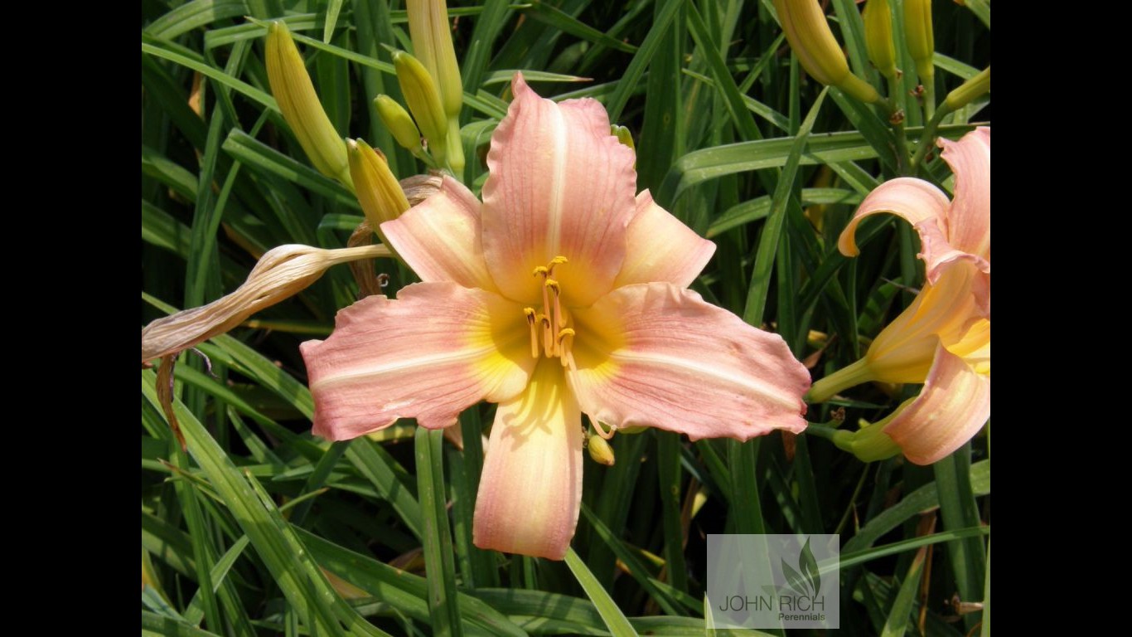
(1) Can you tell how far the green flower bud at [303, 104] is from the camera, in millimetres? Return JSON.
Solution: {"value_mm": 403}
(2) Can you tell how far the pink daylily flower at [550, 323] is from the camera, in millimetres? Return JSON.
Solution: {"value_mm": 392}
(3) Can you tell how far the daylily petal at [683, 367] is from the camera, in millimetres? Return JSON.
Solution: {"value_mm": 369}
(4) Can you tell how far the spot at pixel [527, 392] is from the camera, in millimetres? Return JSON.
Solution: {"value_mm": 389}
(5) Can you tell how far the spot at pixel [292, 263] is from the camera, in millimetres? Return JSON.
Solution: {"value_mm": 393}
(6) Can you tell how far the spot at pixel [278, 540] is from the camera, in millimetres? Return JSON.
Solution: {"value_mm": 405}
